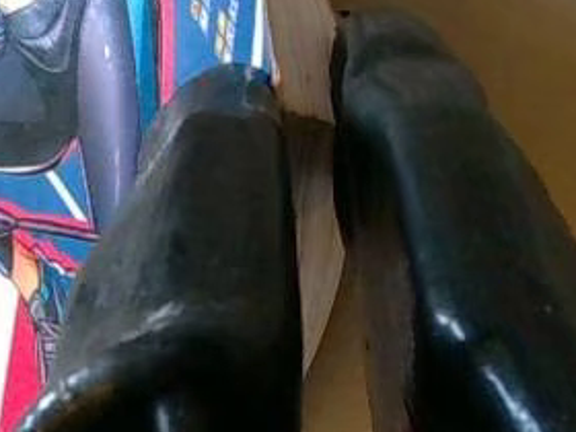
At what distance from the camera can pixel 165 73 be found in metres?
0.115

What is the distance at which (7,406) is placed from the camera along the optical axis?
179 millimetres

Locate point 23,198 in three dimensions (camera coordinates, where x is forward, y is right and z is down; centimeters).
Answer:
(15.1, -4.9, -0.3)

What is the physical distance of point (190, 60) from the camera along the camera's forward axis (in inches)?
4.41

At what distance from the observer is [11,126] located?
0.488ft

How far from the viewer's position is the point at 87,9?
127mm

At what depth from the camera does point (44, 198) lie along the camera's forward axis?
0.146 metres

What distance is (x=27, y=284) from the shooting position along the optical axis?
0.514 ft

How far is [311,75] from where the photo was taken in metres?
0.096

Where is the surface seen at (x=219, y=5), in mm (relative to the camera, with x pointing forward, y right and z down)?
(110, -10, -29)

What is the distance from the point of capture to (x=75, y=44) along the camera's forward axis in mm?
130
